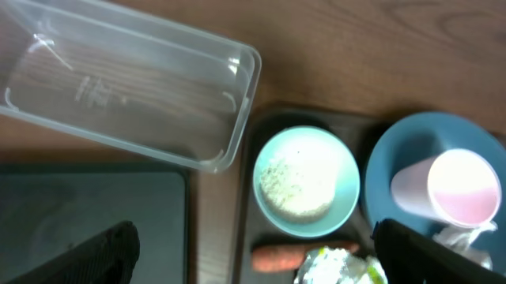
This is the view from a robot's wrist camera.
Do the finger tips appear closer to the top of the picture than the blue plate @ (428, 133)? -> No.
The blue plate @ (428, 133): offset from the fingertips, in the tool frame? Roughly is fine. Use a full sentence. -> It's 0.24 m to the right, 0.07 m down and 0.25 m forward in the gripper's frame.
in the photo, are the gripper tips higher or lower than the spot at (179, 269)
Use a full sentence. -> The gripper tips are higher in the photo.
